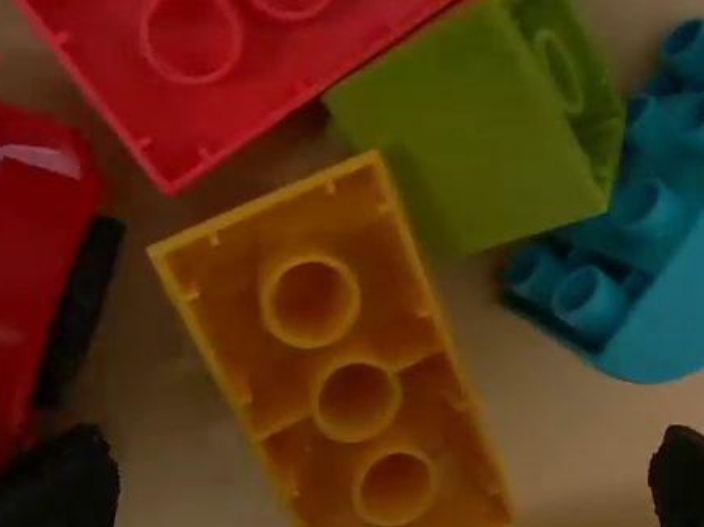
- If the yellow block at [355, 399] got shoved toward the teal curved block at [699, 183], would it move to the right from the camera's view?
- Yes.
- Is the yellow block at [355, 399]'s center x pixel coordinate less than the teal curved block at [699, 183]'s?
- Yes.
